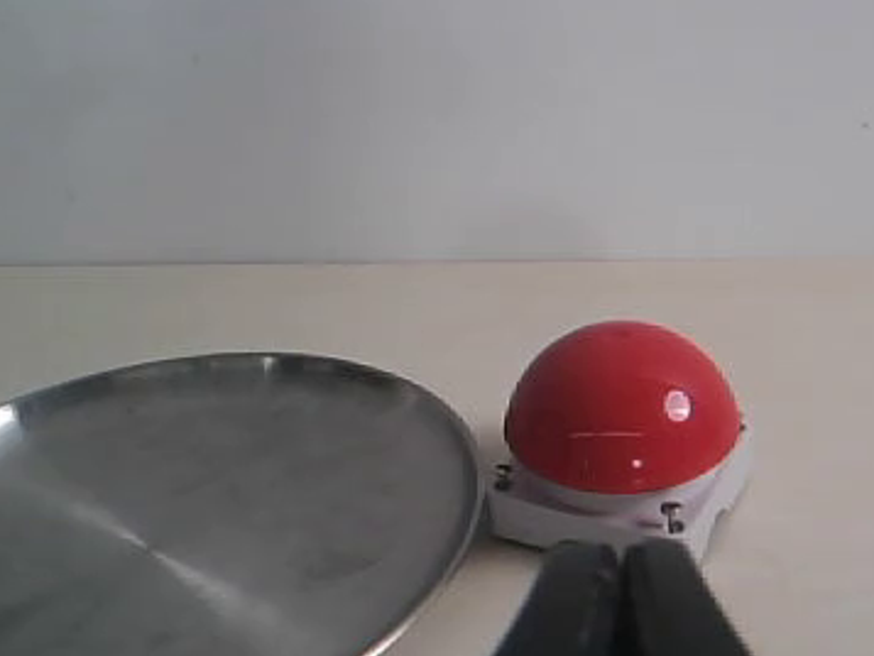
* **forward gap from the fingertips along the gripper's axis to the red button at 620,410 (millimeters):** 306
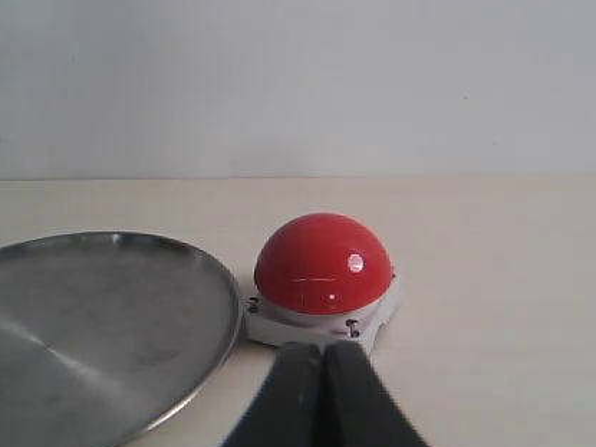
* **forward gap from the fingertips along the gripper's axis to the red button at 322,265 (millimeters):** 306
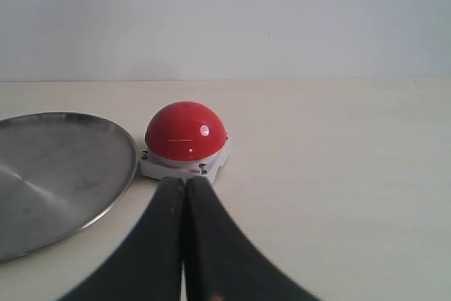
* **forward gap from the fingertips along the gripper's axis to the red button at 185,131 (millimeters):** 306
